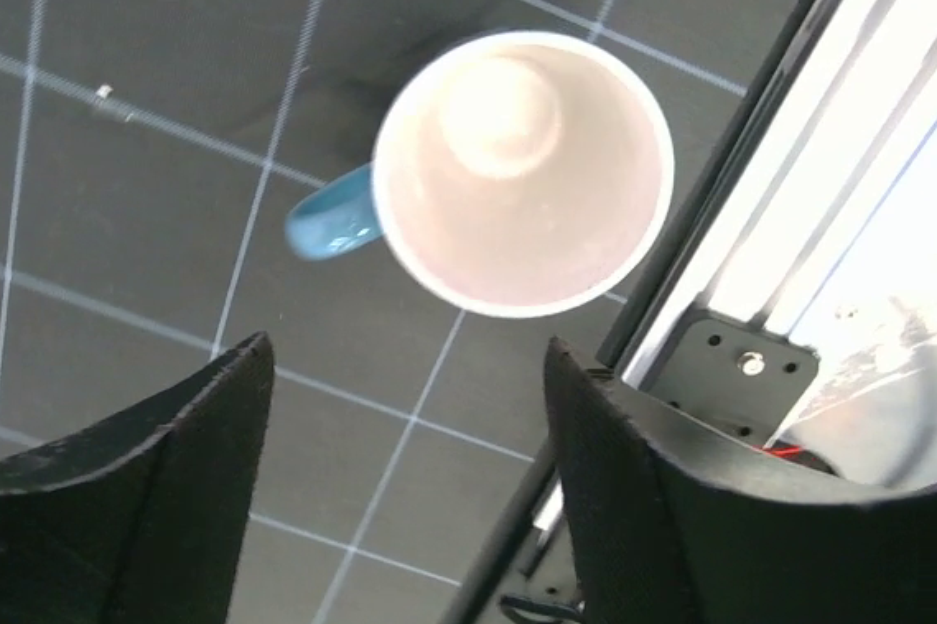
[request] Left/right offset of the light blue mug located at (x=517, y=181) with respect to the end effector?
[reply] Right by 4.4 centimeters.
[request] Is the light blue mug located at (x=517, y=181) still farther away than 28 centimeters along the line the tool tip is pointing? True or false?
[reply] False.
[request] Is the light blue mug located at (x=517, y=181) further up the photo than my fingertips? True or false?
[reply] True.
